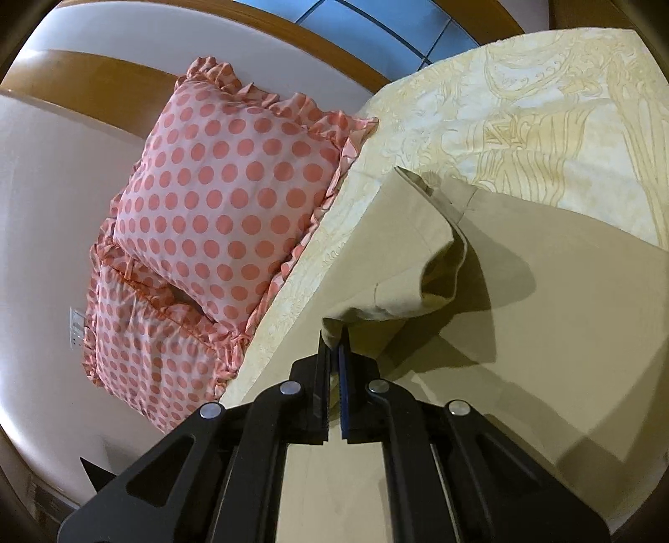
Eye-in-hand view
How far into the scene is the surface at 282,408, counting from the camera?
Estimated at 2.7 in.
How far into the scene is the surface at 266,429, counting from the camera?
Estimated at 2.3 in.
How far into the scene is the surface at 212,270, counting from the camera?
Estimated at 14.9 in.
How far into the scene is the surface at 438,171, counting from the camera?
Estimated at 6.3 in.
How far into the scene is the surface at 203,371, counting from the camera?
Estimated at 18.3 in.
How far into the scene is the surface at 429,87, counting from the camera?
Estimated at 8.7 in.
